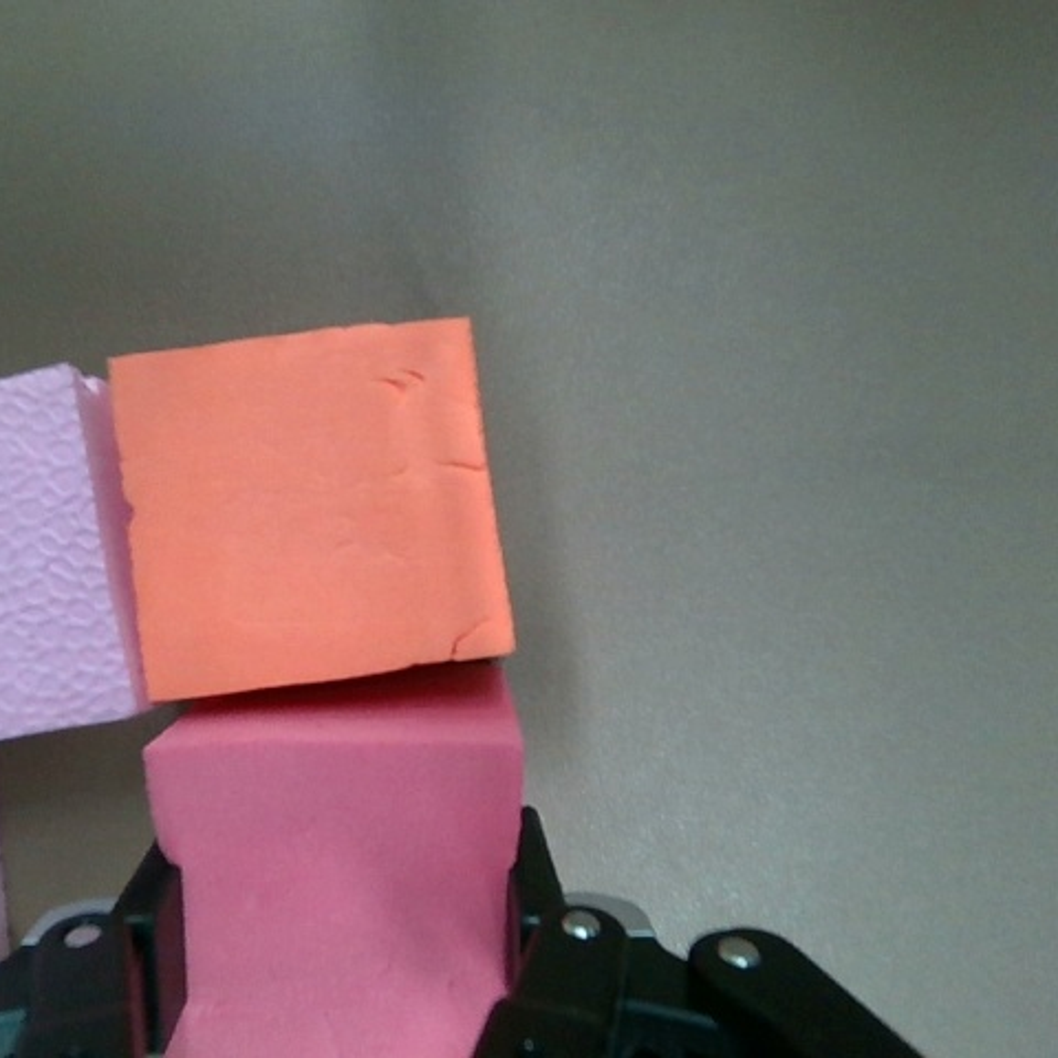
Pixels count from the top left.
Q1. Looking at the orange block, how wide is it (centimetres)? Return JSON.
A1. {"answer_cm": 6.0}

